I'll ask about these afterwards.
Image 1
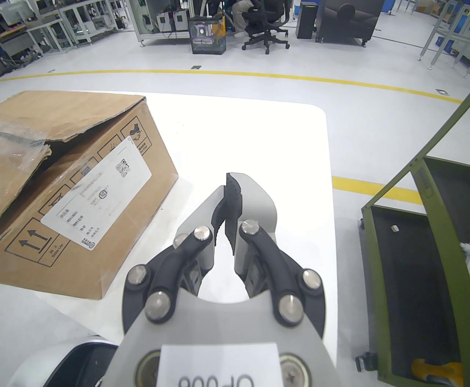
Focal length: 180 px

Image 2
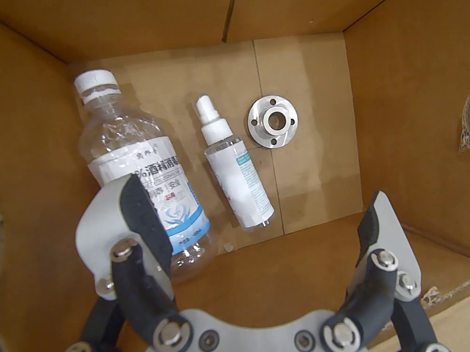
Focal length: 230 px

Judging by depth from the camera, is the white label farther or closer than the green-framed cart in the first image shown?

Closer.

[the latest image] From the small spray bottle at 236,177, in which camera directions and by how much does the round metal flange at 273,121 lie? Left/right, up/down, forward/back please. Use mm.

Right: 37 millimeters, up: 63 millimeters, forward: 38 millimeters.

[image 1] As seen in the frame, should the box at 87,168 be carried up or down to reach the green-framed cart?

Down.

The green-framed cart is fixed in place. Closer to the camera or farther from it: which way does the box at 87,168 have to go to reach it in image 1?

Farther.

